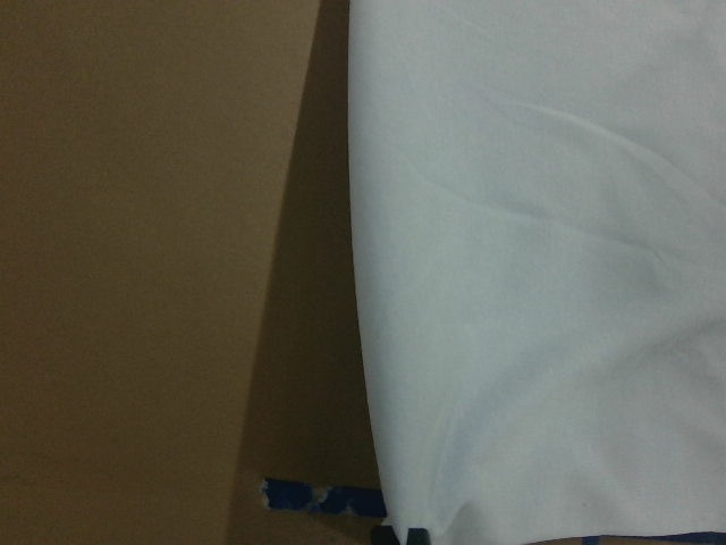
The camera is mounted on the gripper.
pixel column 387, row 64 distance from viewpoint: 22.4 centimetres
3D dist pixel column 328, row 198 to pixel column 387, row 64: 6.6 centimetres
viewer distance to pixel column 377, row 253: 20.6 centimetres
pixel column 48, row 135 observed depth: 17.2 centimetres
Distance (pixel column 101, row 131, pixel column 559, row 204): 20.0 centimetres
